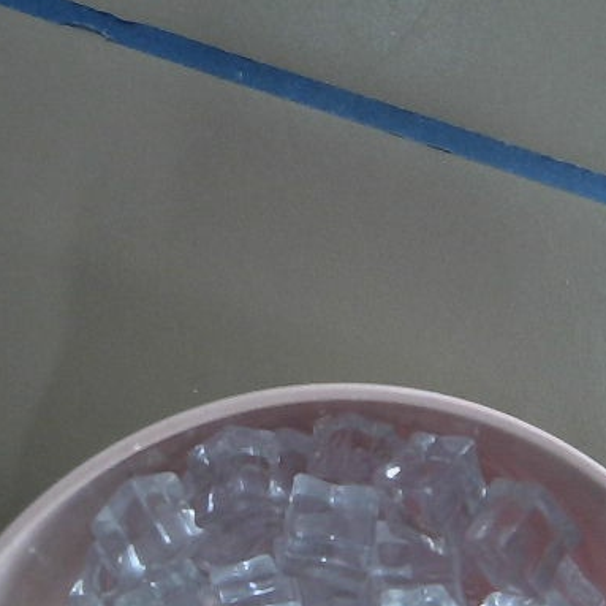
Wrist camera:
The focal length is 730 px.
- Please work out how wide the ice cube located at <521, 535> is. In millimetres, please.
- 27 millimetres
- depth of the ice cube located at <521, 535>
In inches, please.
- 8.0 inches
